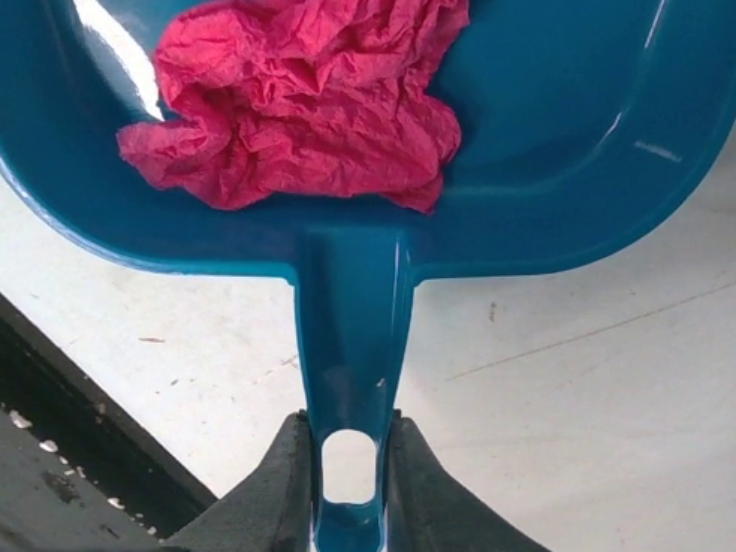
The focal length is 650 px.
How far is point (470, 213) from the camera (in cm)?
12.5
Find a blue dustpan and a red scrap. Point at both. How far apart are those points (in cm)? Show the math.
Blue dustpan: pixel (590, 83), depth: about 12.4 cm
Red scrap: pixel (295, 72), depth: about 11.1 cm
Difference across the image: about 5.6 cm
Depth difference = 12.4 - 11.1 = 1.3 cm
Total distance = sqrt(difference across the image^2 + depth difference^2) = sqrt(5.6^2 + 1.3^2) = 5.7 cm
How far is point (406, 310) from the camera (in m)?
0.122
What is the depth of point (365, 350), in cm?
12.8
